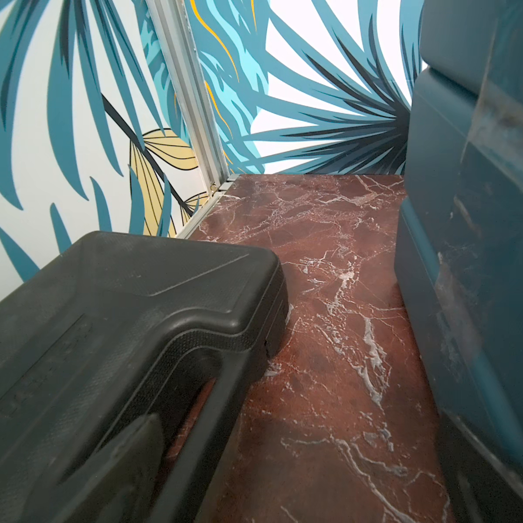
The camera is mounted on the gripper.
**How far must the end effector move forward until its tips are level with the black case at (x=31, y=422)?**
approx. 0.027 metres

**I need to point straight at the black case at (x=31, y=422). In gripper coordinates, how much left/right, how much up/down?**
0.125 metres left, then 0.036 metres down

